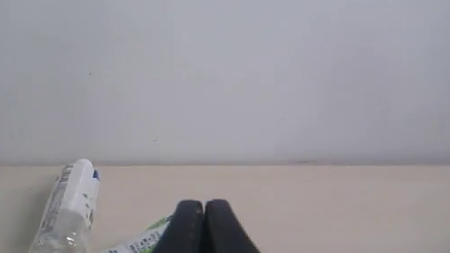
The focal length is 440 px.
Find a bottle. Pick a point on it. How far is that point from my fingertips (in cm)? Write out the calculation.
Where the fingertips would meet: pixel (206, 233), depth ≈ 12.0 cm
Bottle: pixel (61, 238), depth ≈ 50.9 cm
Ahead = object depth - fingertip depth = 50.9 - 12.0 = 38.9 cm
Right of the fingertips ≈ -16.2 cm
Down from the fingertips ≈ 11.4 cm
Total distance = √(ahead² + right² + down²) = √(38.9² + (-16.2)² + 11.4²) = 43.7 cm
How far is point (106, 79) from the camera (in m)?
0.686
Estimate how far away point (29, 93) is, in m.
0.704
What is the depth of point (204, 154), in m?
0.743
